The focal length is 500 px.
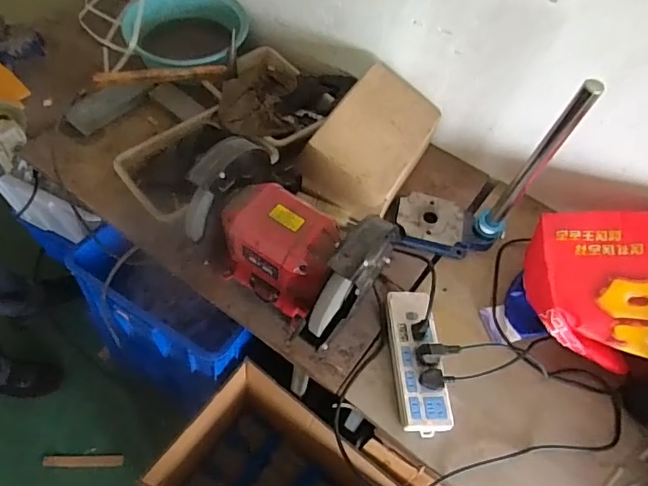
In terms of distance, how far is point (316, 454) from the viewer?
1380 millimetres

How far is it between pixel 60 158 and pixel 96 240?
19.8 centimetres

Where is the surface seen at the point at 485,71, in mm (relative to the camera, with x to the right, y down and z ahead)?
(309, -333, 987)

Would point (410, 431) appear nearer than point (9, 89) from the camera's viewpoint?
Yes

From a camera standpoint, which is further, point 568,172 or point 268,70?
point 268,70

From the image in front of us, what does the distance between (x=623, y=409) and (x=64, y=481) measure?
1.419 m

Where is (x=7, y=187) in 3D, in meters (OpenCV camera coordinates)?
(-0.804, -0.142, 1.200)

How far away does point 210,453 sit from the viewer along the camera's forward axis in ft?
4.376

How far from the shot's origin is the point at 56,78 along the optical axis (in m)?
1.240

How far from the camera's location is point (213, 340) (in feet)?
3.808

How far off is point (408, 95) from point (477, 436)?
27.05 inches

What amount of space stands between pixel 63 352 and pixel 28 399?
16.9 cm

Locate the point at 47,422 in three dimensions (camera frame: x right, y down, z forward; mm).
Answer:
(-853, 555, 1473)

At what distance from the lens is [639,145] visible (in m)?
0.915

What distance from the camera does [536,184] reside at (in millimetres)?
1091

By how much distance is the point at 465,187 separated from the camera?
1132 mm

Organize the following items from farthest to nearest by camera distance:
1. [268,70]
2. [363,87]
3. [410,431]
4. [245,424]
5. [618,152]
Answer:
[245,424] → [268,70] → [363,87] → [618,152] → [410,431]

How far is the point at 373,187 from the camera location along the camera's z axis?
0.956 m

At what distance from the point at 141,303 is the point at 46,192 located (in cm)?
36.6

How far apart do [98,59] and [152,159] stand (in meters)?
0.459

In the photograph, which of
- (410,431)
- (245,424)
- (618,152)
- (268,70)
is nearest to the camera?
(410,431)

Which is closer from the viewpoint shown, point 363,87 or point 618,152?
point 618,152

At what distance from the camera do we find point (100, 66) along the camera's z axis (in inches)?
50.58
